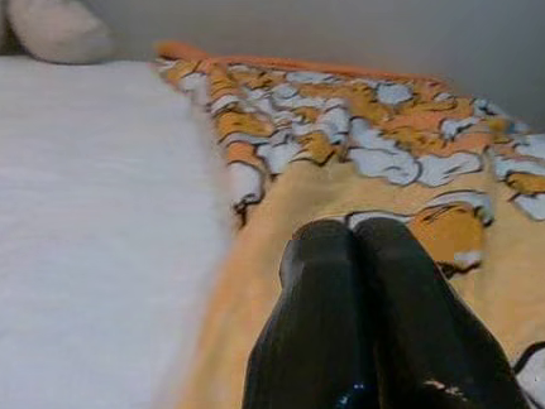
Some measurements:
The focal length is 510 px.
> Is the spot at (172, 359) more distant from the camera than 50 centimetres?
No
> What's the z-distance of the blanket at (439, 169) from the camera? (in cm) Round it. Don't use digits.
Sixty-eight centimetres
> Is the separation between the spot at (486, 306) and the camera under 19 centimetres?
No
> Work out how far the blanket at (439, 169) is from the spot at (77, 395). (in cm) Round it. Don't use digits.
Fifty-two centimetres
